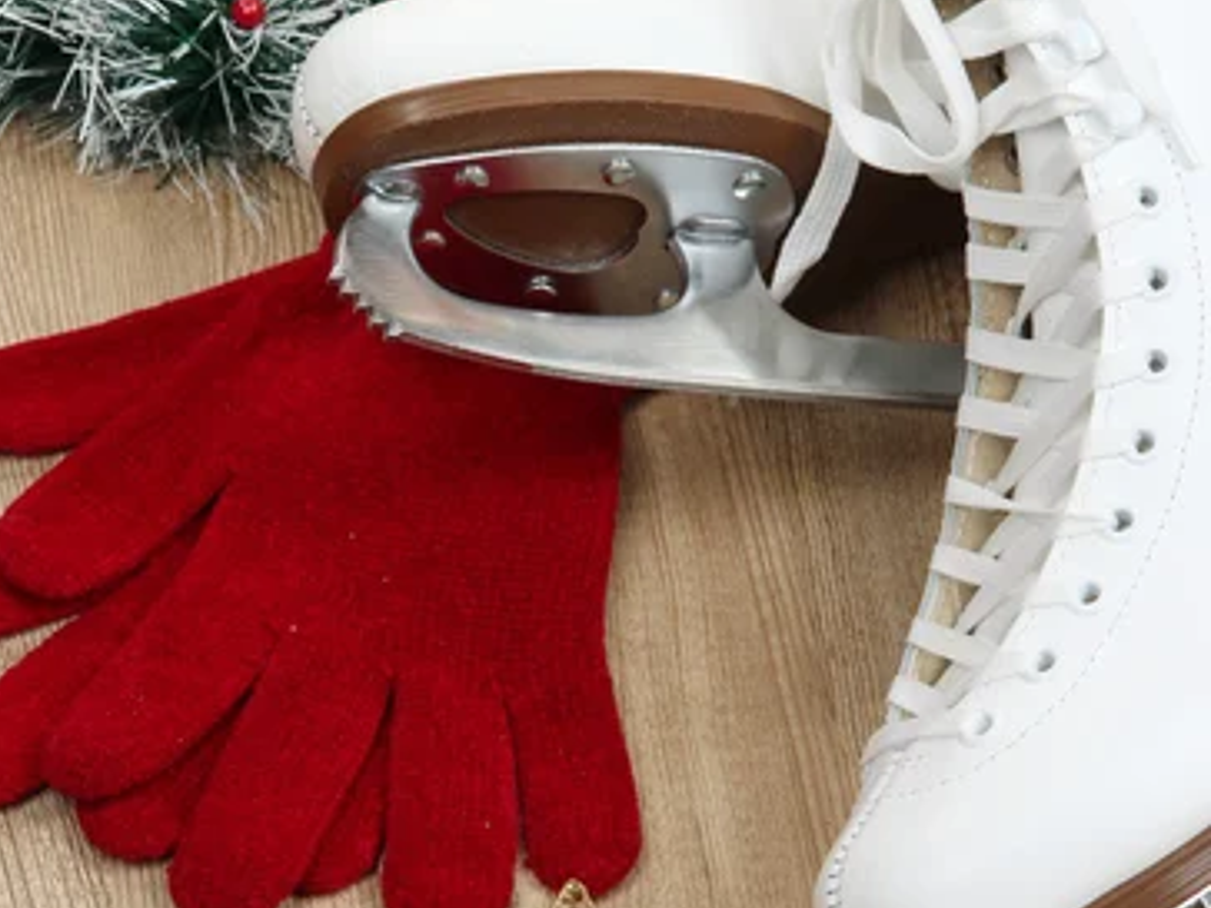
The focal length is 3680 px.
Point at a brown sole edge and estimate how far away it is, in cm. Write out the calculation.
Location: (643, 124)
Endpoints: (350, 118), (956, 197)
Apparent span = sqrt((956 - 350)^2 + (197 - 118)^2) = 611 px
Real span: about 13.7 cm
Depth = focal length * real span / apparent span = 3680 * 13.7 / 611 = 82.5 cm
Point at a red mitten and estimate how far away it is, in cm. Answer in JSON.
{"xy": [291, 606], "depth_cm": 88.7}
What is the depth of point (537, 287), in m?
0.87
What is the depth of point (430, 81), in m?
0.82
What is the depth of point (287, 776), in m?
0.86
